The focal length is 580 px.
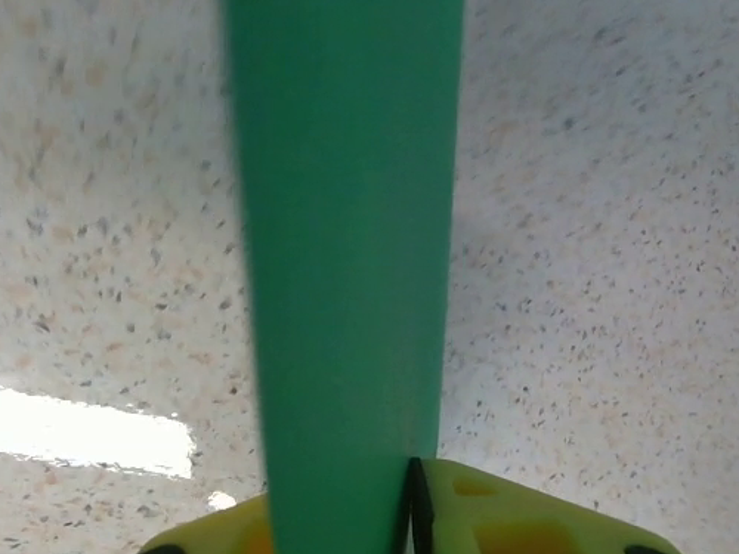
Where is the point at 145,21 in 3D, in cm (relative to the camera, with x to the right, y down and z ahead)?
(-5.5, -6.3, 14.3)

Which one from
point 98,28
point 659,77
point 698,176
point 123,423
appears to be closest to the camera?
point 98,28

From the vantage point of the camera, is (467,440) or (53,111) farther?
(467,440)

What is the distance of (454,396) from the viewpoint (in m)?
0.210

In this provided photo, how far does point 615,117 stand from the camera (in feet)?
0.677

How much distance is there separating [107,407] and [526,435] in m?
0.154

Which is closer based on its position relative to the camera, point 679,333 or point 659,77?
point 659,77

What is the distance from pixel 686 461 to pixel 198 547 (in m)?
0.283

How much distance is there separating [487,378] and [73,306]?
0.139 metres

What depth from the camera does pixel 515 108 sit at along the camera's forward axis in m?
0.189

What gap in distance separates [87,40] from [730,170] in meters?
0.242

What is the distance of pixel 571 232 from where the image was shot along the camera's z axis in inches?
8.35

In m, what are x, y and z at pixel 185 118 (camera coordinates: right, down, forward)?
(-0.048, -0.041, 0.152)

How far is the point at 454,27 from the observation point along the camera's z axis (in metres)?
0.176

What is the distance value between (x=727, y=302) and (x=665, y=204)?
69 millimetres

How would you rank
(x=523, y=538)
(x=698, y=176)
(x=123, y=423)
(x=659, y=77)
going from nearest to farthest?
(x=523, y=538), (x=123, y=423), (x=659, y=77), (x=698, y=176)

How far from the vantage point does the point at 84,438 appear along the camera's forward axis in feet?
0.535

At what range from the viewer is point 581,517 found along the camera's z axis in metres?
0.068

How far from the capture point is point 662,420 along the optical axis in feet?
0.858

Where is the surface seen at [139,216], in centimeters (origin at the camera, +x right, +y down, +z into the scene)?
(-6.0, -1.6, 15.4)

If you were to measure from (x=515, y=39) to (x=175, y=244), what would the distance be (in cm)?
12.3

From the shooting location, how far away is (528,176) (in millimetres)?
198

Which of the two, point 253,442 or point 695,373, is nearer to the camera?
point 253,442
